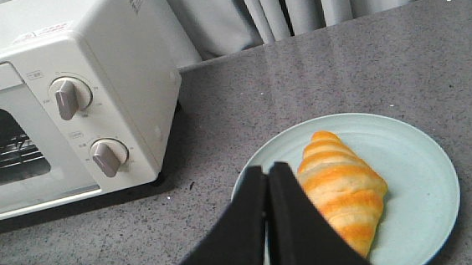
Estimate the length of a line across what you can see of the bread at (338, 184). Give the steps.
Actual span ≈ 9.6 cm
Endpoints: (304, 150), (378, 224)
Apparent span = √((378 − 304)² + (224 − 150)²) = 105 px
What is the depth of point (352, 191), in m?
0.333
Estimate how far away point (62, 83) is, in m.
0.361
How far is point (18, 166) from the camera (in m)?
0.427
